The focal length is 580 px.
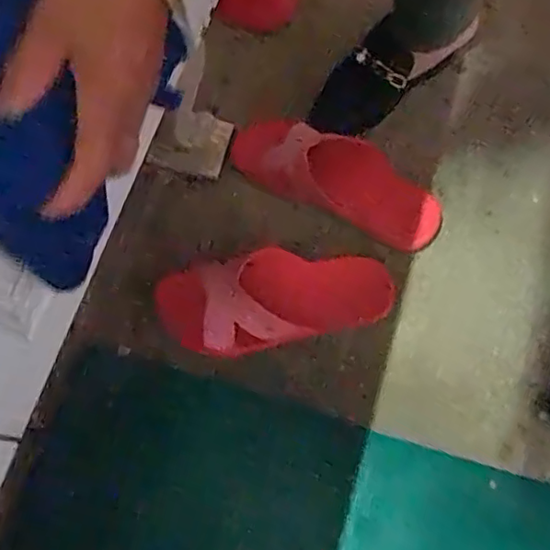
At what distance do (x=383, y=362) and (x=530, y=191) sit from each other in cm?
28.5

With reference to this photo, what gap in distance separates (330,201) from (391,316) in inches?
6.02

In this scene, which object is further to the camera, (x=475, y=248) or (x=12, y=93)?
(x=475, y=248)

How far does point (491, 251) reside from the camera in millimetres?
669

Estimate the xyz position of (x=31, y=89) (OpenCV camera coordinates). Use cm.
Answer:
(-11.8, -9.0, 28.3)

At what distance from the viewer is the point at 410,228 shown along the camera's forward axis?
26.66 inches

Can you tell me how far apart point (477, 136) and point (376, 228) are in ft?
0.663

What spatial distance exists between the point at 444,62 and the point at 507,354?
1.227 ft

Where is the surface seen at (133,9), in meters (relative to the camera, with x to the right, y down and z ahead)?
(-0.068, -0.128, 0.282)

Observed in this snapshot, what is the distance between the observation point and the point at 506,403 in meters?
0.598

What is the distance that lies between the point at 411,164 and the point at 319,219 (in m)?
0.135

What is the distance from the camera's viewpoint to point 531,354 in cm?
61.8

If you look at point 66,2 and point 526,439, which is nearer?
point 66,2

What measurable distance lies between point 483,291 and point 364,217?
0.518 feet

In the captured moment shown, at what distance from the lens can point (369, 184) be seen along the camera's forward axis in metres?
0.696

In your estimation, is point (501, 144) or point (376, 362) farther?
point (501, 144)

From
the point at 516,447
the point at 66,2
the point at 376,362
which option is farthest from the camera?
the point at 376,362

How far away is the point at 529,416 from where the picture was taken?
59.0 cm

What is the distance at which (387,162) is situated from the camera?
2.302 ft

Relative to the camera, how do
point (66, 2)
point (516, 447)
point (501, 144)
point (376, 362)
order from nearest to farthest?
point (66, 2) < point (516, 447) < point (376, 362) < point (501, 144)

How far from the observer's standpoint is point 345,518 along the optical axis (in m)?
0.572

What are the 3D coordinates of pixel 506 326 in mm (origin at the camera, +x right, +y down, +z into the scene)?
(252, 56, 634)

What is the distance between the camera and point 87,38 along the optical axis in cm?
28.2
